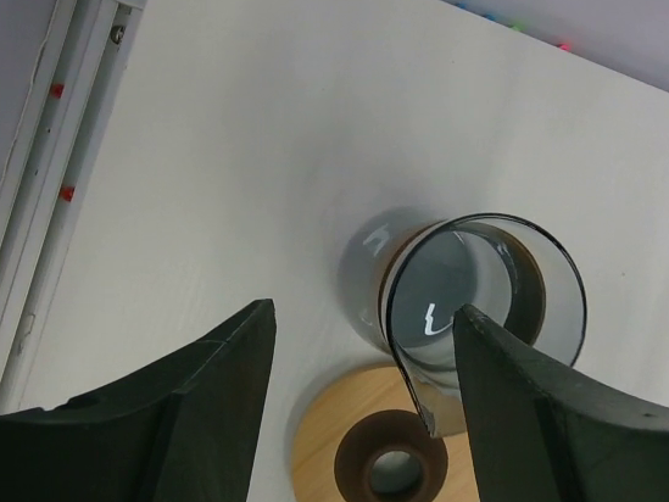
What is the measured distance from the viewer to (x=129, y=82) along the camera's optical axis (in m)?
0.28

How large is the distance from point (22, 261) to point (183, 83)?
0.484 ft

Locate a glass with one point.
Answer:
(486, 293)

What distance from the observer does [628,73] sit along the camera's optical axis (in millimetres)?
288

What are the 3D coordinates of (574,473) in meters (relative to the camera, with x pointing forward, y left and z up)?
(0.061, -0.032, -0.029)

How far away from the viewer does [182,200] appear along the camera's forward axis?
0.914ft

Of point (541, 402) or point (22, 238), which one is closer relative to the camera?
point (541, 402)

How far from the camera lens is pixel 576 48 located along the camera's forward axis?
0.28 metres

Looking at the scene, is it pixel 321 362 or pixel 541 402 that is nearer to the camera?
pixel 541 402

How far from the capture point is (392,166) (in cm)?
28.2

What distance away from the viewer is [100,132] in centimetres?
28.3

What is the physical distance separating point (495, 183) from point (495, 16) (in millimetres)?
100

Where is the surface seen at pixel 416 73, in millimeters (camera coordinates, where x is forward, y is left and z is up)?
(280, -48, 105)

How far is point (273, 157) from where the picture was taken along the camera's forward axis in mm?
279

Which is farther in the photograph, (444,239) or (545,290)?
(444,239)

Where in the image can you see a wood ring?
[329,451]

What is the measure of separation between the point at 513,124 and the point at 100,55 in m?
0.25

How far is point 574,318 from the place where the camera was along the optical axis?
16.6cm

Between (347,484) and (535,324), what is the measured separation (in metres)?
0.16
